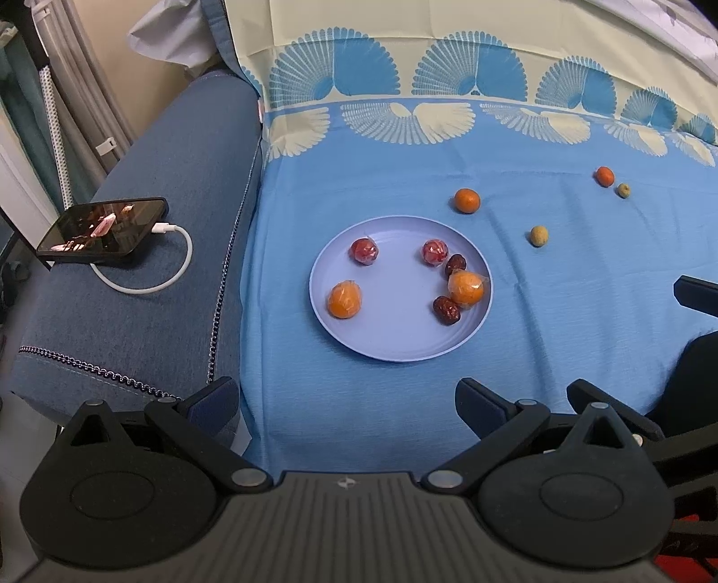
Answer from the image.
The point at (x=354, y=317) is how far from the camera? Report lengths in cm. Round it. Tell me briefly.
In this image, the depth of the point at (x=354, y=317) is roughly 36 centimetres.
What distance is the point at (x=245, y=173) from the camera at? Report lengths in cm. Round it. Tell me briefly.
Relative to the camera, the point at (x=245, y=173) sits at a depth of 48 centimetres.
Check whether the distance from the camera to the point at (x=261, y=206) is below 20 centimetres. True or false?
false
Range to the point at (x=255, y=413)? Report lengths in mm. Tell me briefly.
The point at (x=255, y=413) has a depth from the camera of 297 millimetres.
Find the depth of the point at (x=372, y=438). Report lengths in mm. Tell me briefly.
The depth of the point at (x=372, y=438) is 289 millimetres.
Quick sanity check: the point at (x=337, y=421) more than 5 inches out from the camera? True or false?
true
